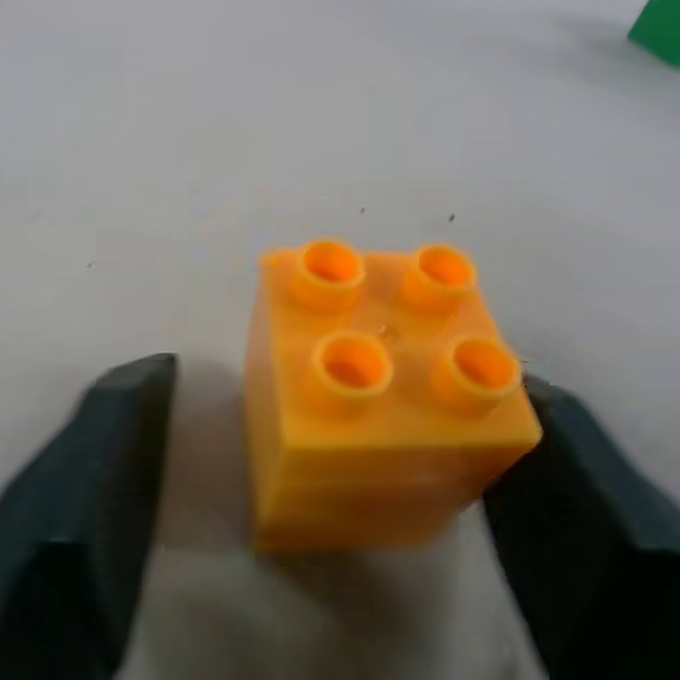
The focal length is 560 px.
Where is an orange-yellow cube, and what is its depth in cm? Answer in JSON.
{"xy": [388, 410], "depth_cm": 6.9}
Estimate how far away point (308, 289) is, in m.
0.077
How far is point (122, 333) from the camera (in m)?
0.108
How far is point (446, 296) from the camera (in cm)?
7.8
